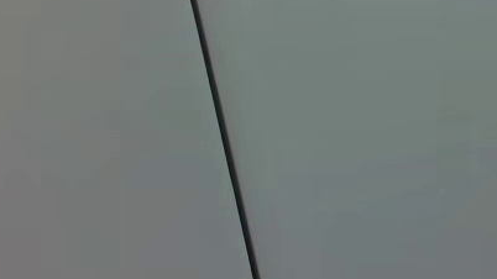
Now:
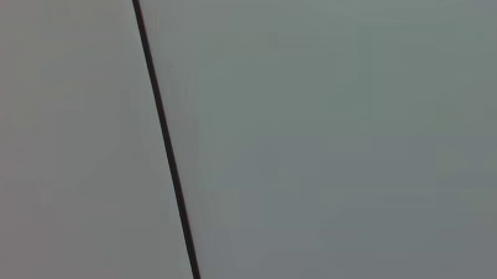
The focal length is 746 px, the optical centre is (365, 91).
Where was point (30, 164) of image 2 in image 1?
[82, 91]
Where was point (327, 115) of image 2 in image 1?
[362, 56]
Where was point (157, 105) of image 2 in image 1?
[201, 41]
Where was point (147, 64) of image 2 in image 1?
[191, 2]
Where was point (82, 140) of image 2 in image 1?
[130, 70]
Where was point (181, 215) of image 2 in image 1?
[224, 145]
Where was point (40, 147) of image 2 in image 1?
[91, 76]
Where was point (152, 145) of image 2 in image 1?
[197, 78]
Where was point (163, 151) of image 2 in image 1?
[207, 84]
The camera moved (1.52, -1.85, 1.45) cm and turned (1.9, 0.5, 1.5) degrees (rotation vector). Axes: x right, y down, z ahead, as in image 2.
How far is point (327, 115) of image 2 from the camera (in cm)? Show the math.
Same point in image 1: (362, 56)
Lens distortion: small
With the camera's turn undone = (362, 56) rotated by (-1.9, -0.5, -1.5) degrees = (355, 81)
Shift in y = 81 − 115 = -34 px
Pixels from centre = 81 − 91 = -10 px
Depth = (focal length × move down − pixels from centre × move ahead) ÷ shift = (746 × (-1.85) − (-10) × 1.45) ÷ (-34) = (-1380.1 − (-14.5)) ÷ (-34) = -1365.6 ÷ (-34) = 40.2 cm
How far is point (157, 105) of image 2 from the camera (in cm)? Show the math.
Same point in image 1: (201, 41)
Lens distortion: small
With the camera's turn undone = (201, 41) rotated by (-1.9, -0.5, -1.5) degrees = (193, 70)
Shift in x = 193 − 157 = 36 px
Pixels from centre = 193 − 365 = -172 px
Depth = (focal length × move right − pixels from centre × move ahead) ÷ shift = (746 × 1.52 − (-172) × 1.45) ÷ 36 = (1133.92 − (-249.4)) ÷ 36 = 1383.32 ÷ 36 = 38.4 cm
